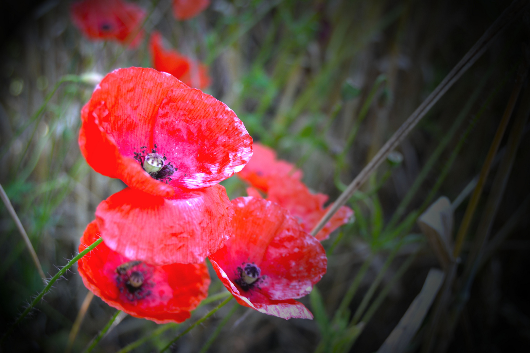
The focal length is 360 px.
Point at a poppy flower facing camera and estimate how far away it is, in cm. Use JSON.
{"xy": [160, 134], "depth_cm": 15.3}
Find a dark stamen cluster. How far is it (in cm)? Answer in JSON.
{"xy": [162, 171], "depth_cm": 15.5}
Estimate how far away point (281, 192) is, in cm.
19.6
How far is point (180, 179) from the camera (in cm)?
15.4
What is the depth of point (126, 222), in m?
0.119
